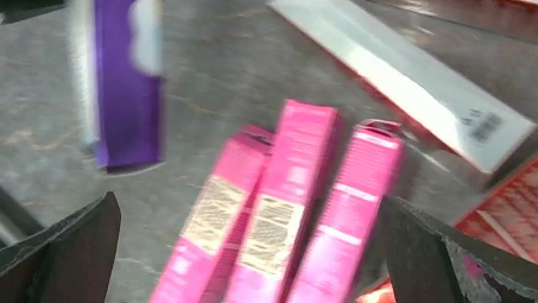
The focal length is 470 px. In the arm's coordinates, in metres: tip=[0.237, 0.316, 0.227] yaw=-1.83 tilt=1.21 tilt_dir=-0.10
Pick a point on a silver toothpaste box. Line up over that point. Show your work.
Silver toothpaste box: pixel (482, 130)
Where the gripper would land: (358, 250)
Error right in the image ~ 0.082 m
Error up in the image ~ 0.062 m
Image right, in the arm's axes = (cos(yaw), sin(yaw)) = (cos(-1.83), sin(-1.83)) = (-0.256, -0.967)
Image up, in the arm's axes = (-sin(yaw), cos(yaw)) = (0.967, -0.256)
Move = error right * image right + error up * image up = 0.082 * (-0.256, -0.967) + 0.062 * (0.967, -0.256) = (0.039, -0.095) m
Goal = tip + move = (0.237, 0.316) + (0.039, -0.095) = (0.276, 0.221) m
Length of the move = sqrt(0.039**2 + (-0.095)**2) = 0.103 m
Lined up before the move (within 0.02 m)? 0.103 >= 0.02, so no
